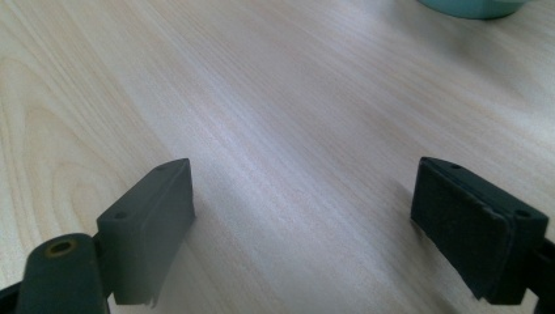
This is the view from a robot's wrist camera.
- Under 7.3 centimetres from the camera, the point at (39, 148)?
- No
